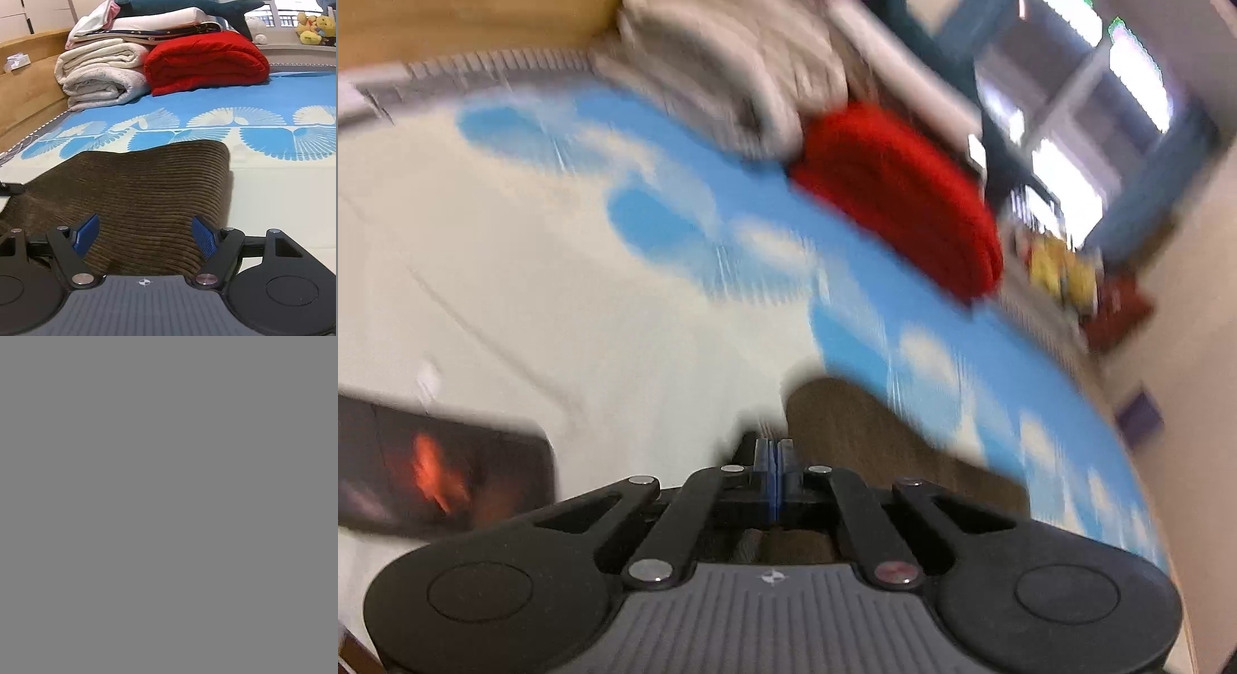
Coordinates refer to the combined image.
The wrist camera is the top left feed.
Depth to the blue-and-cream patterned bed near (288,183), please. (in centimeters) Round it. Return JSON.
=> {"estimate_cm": 30}
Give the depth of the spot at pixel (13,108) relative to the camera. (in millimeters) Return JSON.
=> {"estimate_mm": 877}
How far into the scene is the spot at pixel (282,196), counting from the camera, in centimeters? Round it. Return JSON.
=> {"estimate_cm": 28}
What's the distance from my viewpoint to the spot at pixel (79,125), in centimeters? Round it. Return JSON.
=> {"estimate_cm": 88}
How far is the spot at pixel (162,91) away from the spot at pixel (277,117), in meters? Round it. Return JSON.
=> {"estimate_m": 0.59}
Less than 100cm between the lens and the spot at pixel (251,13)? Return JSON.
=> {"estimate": false}
